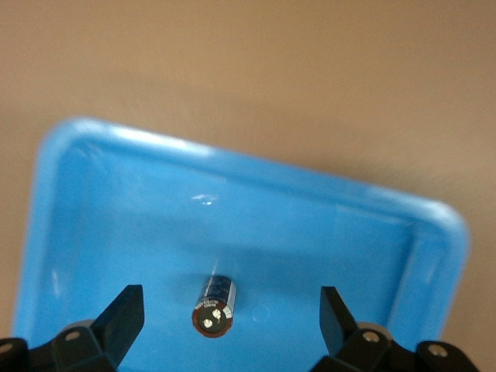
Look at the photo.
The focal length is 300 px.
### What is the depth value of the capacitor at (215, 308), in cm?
20.2

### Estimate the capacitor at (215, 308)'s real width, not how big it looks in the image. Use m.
0.026

